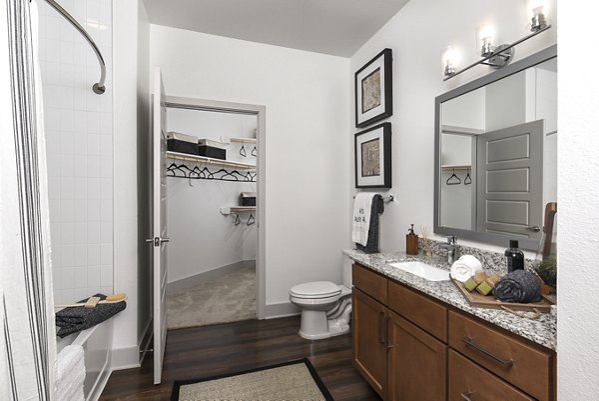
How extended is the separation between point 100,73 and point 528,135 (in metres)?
2.63

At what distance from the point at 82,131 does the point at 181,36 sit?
1.27 metres

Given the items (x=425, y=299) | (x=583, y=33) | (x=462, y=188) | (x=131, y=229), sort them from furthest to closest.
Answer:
(x=131, y=229), (x=462, y=188), (x=425, y=299), (x=583, y=33)

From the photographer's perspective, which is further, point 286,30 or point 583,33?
point 286,30

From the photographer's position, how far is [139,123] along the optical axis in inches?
89.4

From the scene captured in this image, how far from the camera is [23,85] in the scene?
0.70 metres

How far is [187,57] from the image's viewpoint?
2738mm

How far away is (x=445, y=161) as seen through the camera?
76.2 inches

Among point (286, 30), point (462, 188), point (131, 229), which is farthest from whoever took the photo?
point (286, 30)

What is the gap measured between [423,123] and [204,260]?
337 cm

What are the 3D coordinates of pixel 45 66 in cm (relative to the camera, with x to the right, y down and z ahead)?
(-167, -88, 198)

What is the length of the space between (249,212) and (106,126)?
301 cm

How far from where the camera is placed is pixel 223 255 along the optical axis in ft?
15.1

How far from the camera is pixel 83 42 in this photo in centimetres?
206

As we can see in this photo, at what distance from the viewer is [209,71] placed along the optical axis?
2.80 m

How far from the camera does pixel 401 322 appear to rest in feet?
4.91

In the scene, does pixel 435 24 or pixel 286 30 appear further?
pixel 286 30

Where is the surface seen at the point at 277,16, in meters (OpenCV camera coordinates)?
(-0.19, -1.53, 2.51)

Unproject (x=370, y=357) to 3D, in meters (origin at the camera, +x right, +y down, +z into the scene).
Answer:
(0.42, 0.92, 1.78)

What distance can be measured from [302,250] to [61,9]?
8.20 feet

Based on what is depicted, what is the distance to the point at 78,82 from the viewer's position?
6.72 ft

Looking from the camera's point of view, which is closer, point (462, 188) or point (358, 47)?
point (462, 188)

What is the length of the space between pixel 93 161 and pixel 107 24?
960mm
